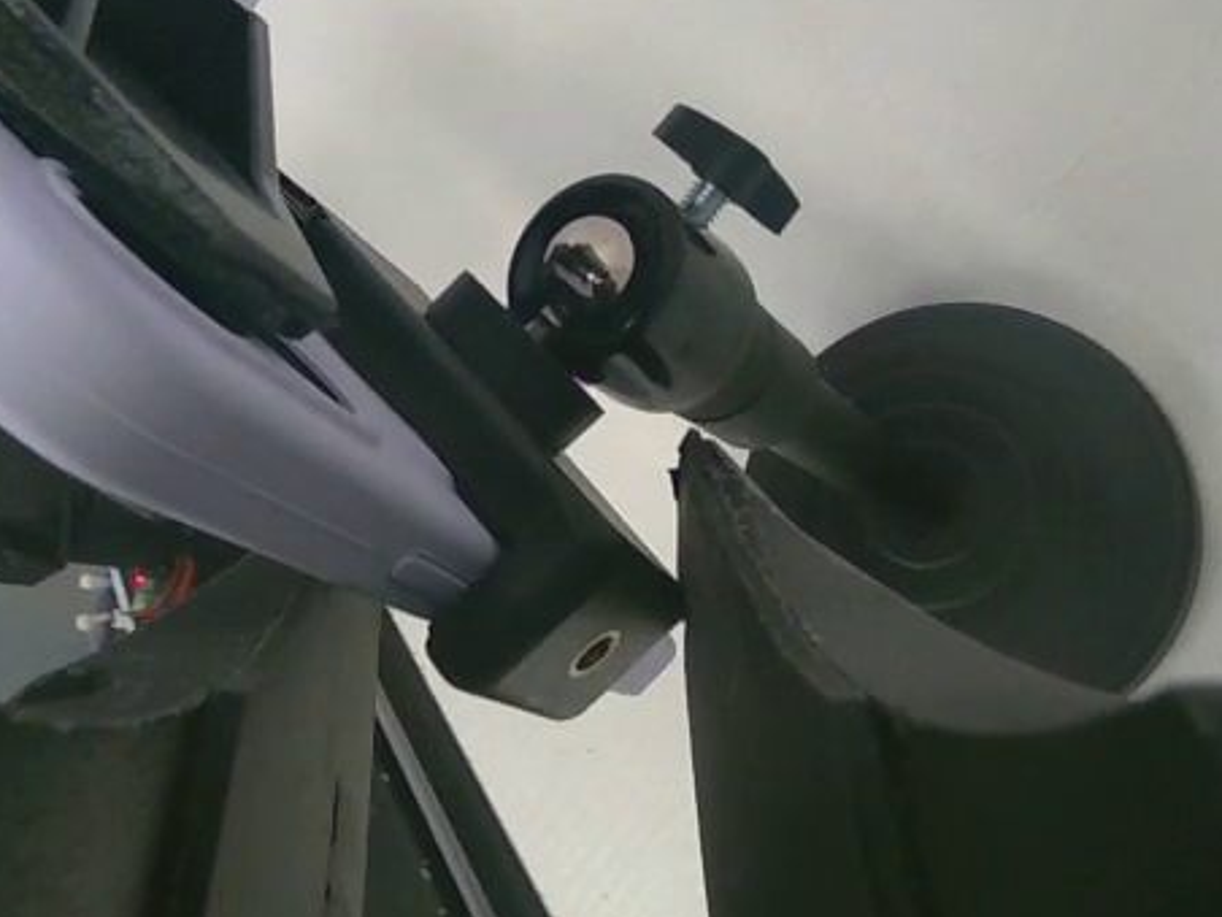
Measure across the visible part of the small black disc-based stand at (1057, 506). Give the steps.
Real size ≈ 11.0 cm
Endpoints: (823, 356), (1192, 593)
Size in the image = √((1192 − 823)² + (593 − 356)²) = 439 px
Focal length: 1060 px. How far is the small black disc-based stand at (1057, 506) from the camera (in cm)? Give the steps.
Depth = focal length × real size / size in the image = 1060 × 11.0 / 439 = 26.6 cm
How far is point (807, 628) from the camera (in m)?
0.08
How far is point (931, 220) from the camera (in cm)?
30.8
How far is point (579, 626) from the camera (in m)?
0.11
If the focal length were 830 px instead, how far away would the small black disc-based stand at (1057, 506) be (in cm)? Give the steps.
Depth = focal length × real size / size in the image = 830 × 11.0 / 439 = 20.8 cm
